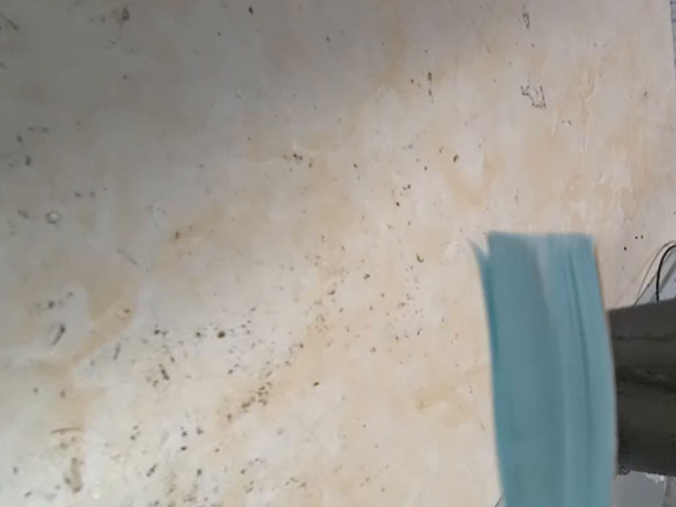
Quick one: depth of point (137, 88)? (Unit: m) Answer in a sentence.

The distance between the lens and point (137, 88) is 0.211 meters.

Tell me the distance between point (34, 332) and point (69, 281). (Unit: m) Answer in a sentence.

The actual distance between point (34, 332) and point (69, 281) is close to 0.014 meters.

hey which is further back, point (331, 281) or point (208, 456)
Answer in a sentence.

For point (331, 281) versus point (208, 456), the deeper object is point (331, 281).

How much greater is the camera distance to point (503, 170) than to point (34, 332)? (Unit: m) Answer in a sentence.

The range offset of point (503, 170) beyond point (34, 332) is 0.174 meters.

